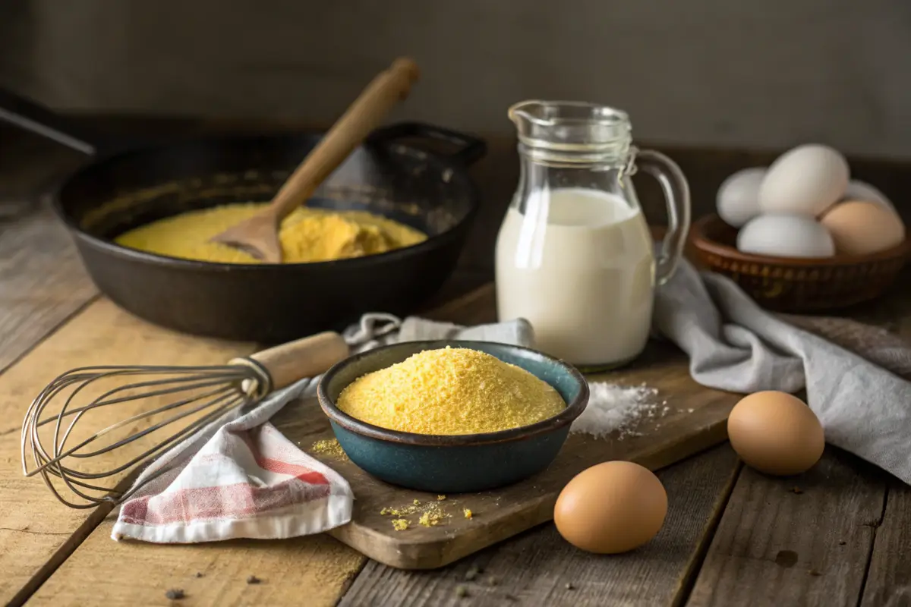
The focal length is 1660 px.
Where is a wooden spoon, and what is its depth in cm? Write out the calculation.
Position in the image: (322, 161)
Endpoints: (243, 250), (413, 61)
Size in the image = √((413 - 243)² + (250 - 61)²) = 254 px
Actual size ≈ 17.2 cm
Depth = focal length × actual size / size in the image = 1660 × 17.2 / 254 = 112.4 cm
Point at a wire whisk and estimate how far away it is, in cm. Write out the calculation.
Position in the image: (153, 413)
Endpoints: (22, 462), (345, 342)
Size in the image = √((345 - 22)² + (462 - 342)²) = 345 px
Actual size ≈ 19.6 cm
Depth = focal length × actual size / size in the image = 1660 × 19.6 / 345 = 94.3 cm
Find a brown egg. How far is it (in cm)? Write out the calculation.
Position in the image: (611, 507)
Endpoints: (554, 521), (666, 494)
Size in the image = √((666 - 554)² + (521 - 494)²) = 115 px
Actual size ≈ 5.7 cm
Depth = focal length × actual size / size in the image = 1660 × 5.7 / 115 = 82.3 cm
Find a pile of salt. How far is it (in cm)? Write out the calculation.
Position in the image: (616, 409)
Endpoints: (573, 423), (666, 400)
Size in the image = √((666 - 573)² + (423 - 400)²) = 96 px
Actual size ≈ 5.5 cm
Depth = focal length × actual size / size in the image = 1660 × 5.5 / 96 = 95.1 cm
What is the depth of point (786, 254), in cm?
107.4
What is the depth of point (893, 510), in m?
0.873
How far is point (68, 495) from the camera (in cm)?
87.2
